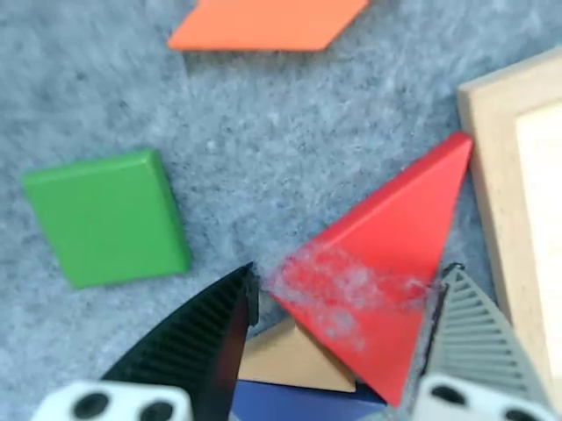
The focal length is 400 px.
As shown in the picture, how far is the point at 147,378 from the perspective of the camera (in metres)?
0.081

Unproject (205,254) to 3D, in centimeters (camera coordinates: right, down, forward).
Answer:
(-2.2, 1.3, 11.9)

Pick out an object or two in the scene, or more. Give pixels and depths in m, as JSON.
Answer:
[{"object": "red triangle", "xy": [386, 254], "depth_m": 0.108}, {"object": "tan triangle", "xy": [294, 360], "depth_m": 0.125}, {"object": "green square", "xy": [105, 218], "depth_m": 0.104}]

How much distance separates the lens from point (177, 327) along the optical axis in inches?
3.77

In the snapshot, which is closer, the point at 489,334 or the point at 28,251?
the point at 489,334

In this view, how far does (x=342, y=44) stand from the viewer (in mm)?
94

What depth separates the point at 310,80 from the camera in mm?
97

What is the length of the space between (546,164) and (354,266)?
5.6cm

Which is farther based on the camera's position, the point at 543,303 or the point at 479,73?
the point at 543,303

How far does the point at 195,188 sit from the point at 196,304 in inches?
1.24

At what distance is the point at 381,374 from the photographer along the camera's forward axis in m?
0.126

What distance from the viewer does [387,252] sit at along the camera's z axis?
4.24 inches

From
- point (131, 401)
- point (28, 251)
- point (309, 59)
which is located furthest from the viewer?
point (28, 251)

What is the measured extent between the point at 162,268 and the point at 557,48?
0.113 metres

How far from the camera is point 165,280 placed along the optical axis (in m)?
0.123

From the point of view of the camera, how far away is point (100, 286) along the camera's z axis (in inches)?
4.91

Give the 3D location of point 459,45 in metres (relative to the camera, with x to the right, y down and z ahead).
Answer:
(0.042, -0.039, 0.094)

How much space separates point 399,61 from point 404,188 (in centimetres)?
3.0
